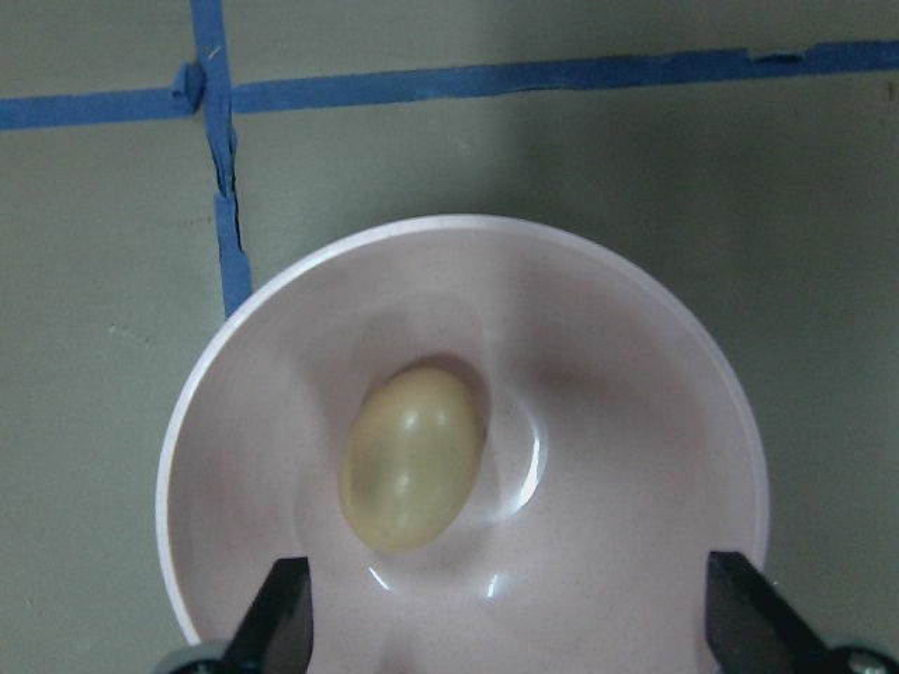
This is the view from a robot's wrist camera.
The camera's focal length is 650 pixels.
What is the 3D position of the egg relative to the camera, given as x, y, z in millimetres with axes x right, y down, z forward?
=> [-12, 33, 194]
